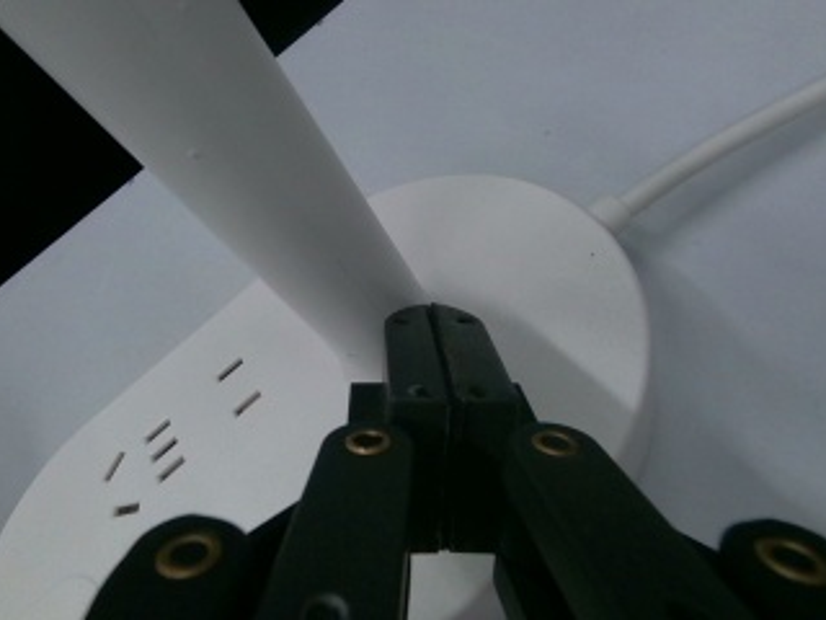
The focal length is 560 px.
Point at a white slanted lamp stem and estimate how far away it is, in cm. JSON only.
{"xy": [169, 68], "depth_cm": 6.0}
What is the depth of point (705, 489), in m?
0.115
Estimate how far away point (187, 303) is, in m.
0.217
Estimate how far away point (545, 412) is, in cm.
10.6
